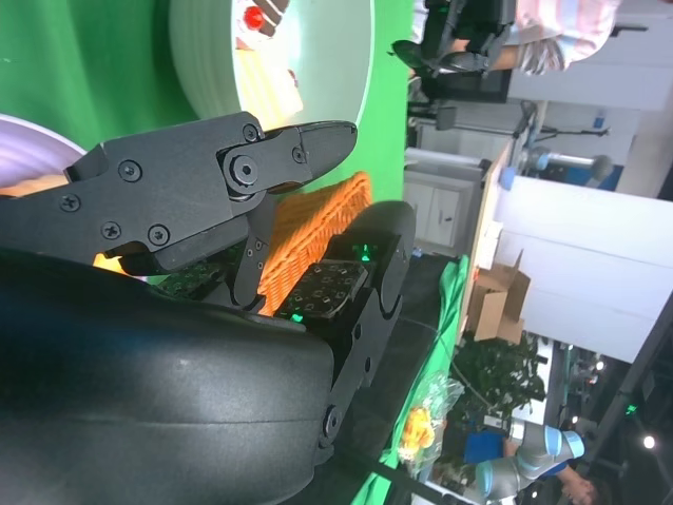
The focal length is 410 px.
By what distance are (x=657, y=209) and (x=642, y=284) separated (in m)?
0.53

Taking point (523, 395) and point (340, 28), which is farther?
point (523, 395)

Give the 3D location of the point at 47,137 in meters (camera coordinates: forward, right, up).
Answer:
(0.216, -0.152, 0.061)

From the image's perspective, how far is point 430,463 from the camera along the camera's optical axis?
3.783ft

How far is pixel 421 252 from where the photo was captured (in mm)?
1503

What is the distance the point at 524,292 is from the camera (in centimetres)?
264.5

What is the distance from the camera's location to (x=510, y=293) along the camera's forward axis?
263.0 centimetres

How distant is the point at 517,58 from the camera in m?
1.20

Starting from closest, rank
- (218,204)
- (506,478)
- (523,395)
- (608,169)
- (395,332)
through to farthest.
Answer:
(218,204), (395,332), (506,478), (608,169), (523,395)

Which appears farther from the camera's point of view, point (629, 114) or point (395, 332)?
point (629, 114)

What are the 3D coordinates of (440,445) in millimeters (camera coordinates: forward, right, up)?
(1164, 297, -552)

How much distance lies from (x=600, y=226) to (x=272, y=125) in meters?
2.65

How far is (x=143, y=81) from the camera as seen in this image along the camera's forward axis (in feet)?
0.92

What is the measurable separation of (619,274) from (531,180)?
2.770 feet

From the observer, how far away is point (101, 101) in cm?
25.6

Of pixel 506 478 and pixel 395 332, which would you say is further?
pixel 506 478

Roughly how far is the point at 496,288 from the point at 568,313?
763 millimetres

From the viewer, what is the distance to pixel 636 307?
2.63m

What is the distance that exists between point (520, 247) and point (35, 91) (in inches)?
113.43

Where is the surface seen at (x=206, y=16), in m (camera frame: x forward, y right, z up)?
(0.232, -0.074, 0.135)

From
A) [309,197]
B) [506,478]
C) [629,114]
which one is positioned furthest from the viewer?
[629,114]

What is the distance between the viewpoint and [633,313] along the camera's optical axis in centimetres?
265.6

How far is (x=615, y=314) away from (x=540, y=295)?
476 mm
